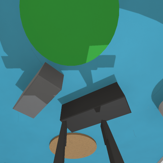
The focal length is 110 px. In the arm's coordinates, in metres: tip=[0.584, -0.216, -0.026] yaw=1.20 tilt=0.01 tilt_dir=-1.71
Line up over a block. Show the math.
Block: at (95, 108)
Where the gripper would land: (82, 112)
Offset right in the picture ≈ 0.015 m
Offset up in the picture ≈ 0.007 m
Picture right, in the arm's axes = (cos(yaw), sin(yaw)) = (cos(1.20), sin(1.20)) = (0.362, 0.932)
Picture up, in the arm's axes = (-sin(yaw), cos(yaw)) = (-0.932, 0.362)
Move = offset right * picture right + offset up * picture up = 0.015 * (0.362, 0.932) + 0.007 * (-0.932, 0.362) = (-0.001, 0.017) m
Goal = tip + move = (0.584, -0.216) + (-0.001, 0.017) = (0.583, -0.199) m
Distance to move = sqrt((-0.001)^2 + 0.017^2) = 0.017 m
Lined up before moving (within 0.02 m)? 0.017 < 0.02, so yes
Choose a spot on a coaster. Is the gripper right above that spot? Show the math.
Coaster: at (76, 145)
Where the gripper would land: (82, 112)
Offset right in the picture ≈ -0.009 m
Offset up in the picture ≈ -0.136 m
Picture right, in the arm's axes = (cos(yaw), sin(yaw)) = (cos(1.20), sin(1.20)) = (0.362, 0.932)
Picture up, in the arm's axes = (-sin(yaw), cos(yaw)) = (-0.932, 0.362)
Move = offset right * picture right + offset up * picture up = -0.009 * (0.362, 0.932) + (-0.136) * (-0.932, 0.362) = (0.123, -0.058) m
Goal = tip + move = (0.584, -0.216) + (0.123, -0.058) = (0.707, -0.274) m
Distance to move = sqrt(0.123^2 + (-0.058)^2) = 0.136 m
Lined up (within 0.02 m)? 0.136 >= 0.02, so no
